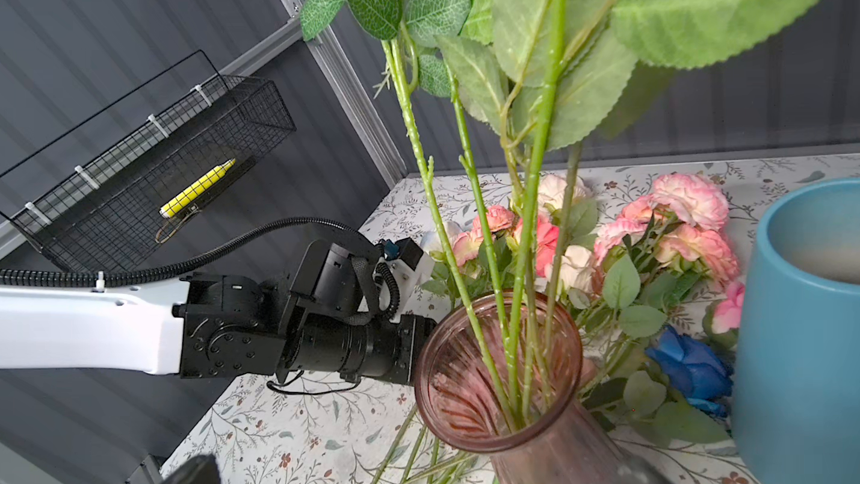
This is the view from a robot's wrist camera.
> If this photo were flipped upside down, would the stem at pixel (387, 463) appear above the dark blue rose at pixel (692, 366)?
yes
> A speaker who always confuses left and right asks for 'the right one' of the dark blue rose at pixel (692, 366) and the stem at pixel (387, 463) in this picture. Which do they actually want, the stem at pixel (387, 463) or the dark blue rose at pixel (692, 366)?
the stem
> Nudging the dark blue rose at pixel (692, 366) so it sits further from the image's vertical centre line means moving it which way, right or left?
right
